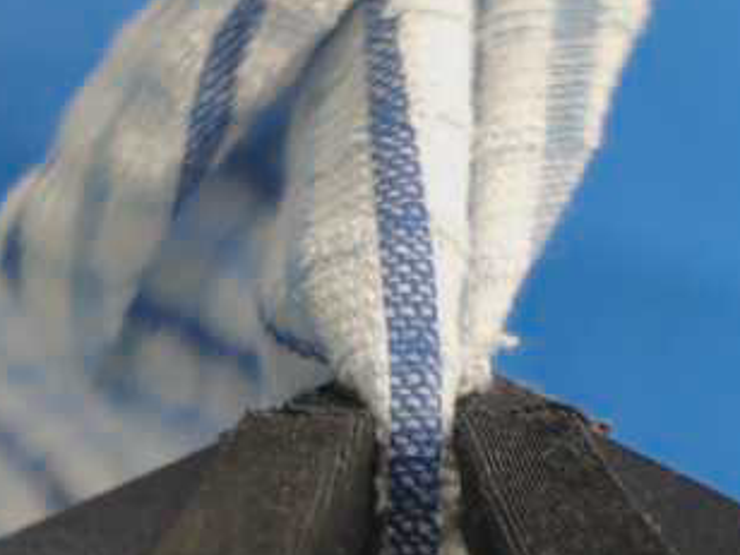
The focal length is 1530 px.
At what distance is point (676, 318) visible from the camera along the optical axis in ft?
1.173

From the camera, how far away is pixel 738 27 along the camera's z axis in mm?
389

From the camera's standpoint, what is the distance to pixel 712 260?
363 mm

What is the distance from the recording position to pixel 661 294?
36.0 centimetres

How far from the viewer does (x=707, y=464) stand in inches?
13.37

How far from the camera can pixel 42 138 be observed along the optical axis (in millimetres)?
367

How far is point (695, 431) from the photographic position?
344mm

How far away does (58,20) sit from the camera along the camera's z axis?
1.248 feet
